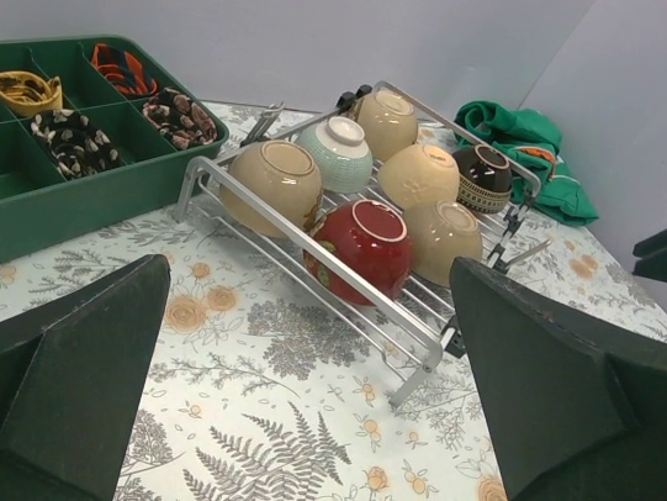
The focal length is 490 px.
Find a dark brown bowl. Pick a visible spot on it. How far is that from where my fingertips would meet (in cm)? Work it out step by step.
Where the fingertips would meet: at (308, 268), depth ≈ 14.9 cm
Dark brown bowl: at (486, 174), depth ≈ 66.4 cm
Forward = object depth - fingertip depth = 66.4 - 14.9 = 51.5 cm
Right of the fingertips ≈ 24.0 cm
Down from the fingertips ≈ -6.6 cm
Total distance = sqrt(forward^2 + right^2 + down^2) = sqrt(51.5^2 + 24.0^2 + (-6.6)^2) = 57.2 cm
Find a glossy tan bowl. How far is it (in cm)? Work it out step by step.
Location: (423, 174)
Edges: (379, 182), (458, 168)
Size in pixels = sqrt((458 - 379)^2 + (182 - 168)^2) = 80 px
Real size ≈ 10.2 cm
Distance = focal length * real size / size in pixels = 490 * 10.2 / 80 = 62.5 cm
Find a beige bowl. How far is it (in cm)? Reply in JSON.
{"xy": [278, 170], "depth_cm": 49.5}
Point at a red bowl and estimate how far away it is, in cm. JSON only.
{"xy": [363, 232], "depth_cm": 45.4}
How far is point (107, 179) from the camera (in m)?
0.436
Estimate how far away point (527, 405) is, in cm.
9.8
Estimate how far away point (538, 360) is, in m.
0.093
